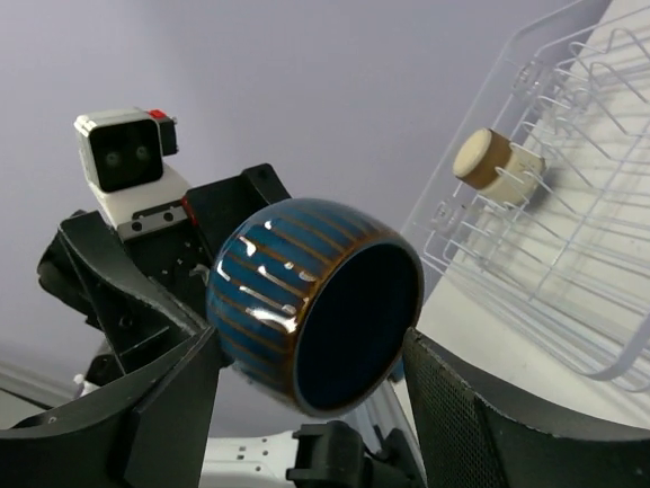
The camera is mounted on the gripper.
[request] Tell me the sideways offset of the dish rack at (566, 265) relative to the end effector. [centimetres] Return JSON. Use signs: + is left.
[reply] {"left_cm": -26.4}
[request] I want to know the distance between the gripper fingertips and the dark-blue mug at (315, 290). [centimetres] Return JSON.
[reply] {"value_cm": 1.9}
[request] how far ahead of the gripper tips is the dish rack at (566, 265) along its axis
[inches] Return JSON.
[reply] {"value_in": 8.7}
